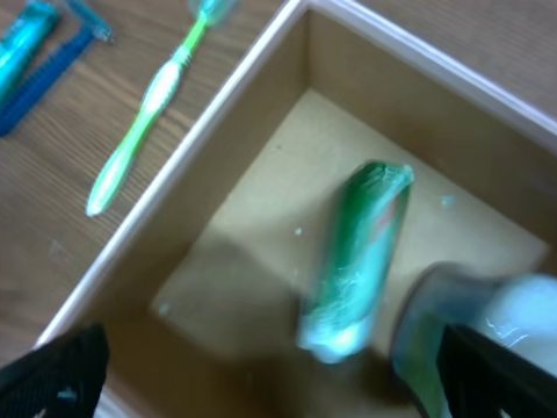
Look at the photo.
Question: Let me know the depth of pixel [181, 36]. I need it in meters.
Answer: 0.268 meters

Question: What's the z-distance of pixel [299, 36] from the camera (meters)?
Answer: 0.177 meters

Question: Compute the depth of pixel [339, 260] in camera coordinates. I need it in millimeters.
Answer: 206 millimeters

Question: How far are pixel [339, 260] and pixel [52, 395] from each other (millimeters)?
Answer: 154 millimeters

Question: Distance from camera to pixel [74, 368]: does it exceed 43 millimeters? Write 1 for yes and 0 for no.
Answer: 1

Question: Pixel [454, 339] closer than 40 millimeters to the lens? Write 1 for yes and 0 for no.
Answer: 0

